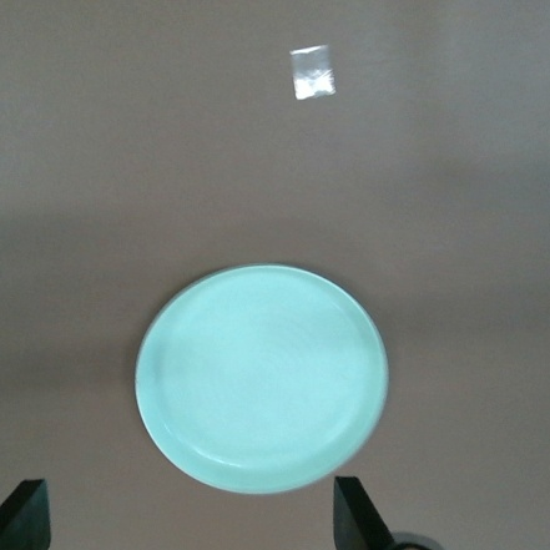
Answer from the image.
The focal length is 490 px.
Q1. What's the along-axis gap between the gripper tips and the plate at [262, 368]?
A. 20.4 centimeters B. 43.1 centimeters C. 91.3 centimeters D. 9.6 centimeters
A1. A

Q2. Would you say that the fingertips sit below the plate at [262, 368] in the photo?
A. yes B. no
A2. A

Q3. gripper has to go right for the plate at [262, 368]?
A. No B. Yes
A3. B

